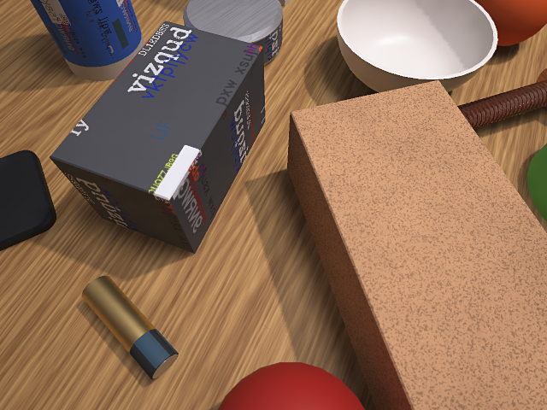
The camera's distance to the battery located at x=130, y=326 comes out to 0.205 m.
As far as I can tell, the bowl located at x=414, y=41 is 0.338 m from the camera.
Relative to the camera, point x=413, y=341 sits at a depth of 0.161 m.
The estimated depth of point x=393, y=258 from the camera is 0.180 m.
